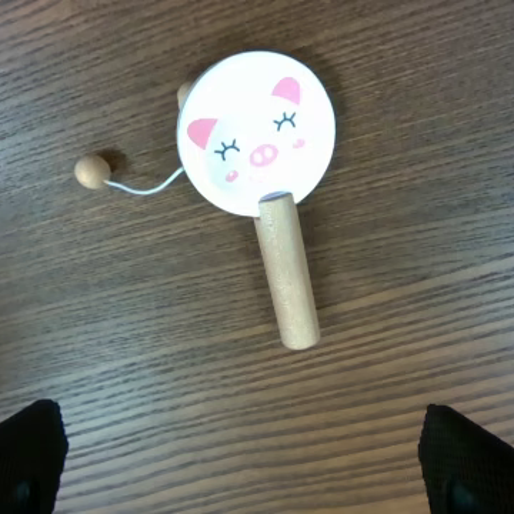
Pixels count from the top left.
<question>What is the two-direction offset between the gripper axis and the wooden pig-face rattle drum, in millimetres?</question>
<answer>Right by 4 millimeters, up by 52 millimeters.</answer>
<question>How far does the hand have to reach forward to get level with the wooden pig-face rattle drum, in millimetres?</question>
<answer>74 millimeters.</answer>
